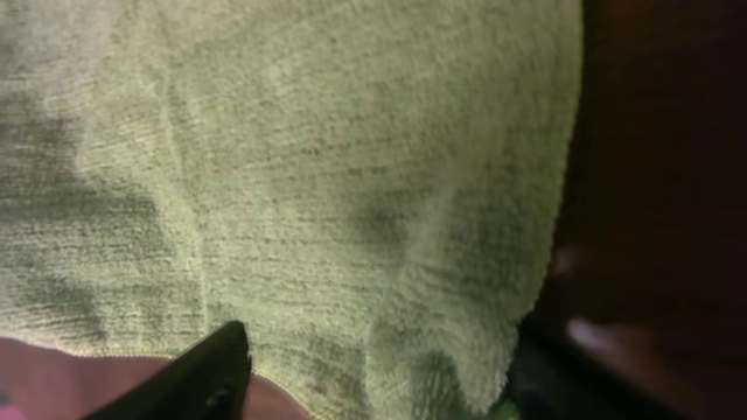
Left or right: where is the cloth at pixel [284, 158] relative to the jaws?
Answer:
Left.
Along the approach direction, how far is the cloth at pixel [284, 158] past the fingertips? Give it in millimeters.
Answer:
50 mm.
Please tell me how far I should go up or down in the end effector's frame to center on the cloth at pixel [284, 158]. Give it in millimeters.
Answer:
Up by 34 mm.
